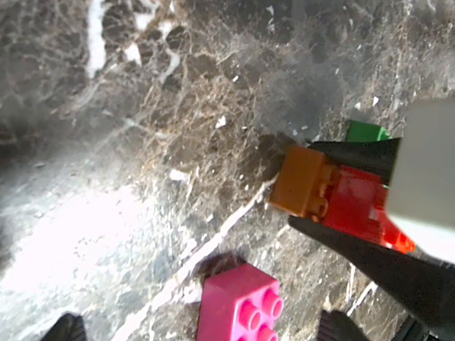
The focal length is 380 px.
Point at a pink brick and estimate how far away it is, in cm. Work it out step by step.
Pixel: (241, 294)
Endpoints: (200, 314), (273, 324)
Apparent size = sqrt((273 - 200)**2 + (324 - 314)**2) = 74 px
Real size ~ 3.4 cm
Depth = focal length * real size / apparent size = 380 * 3.4 / 74 = 17.5 cm
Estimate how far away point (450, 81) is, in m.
0.400
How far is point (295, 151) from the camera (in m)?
0.196
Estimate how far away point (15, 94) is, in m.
0.102
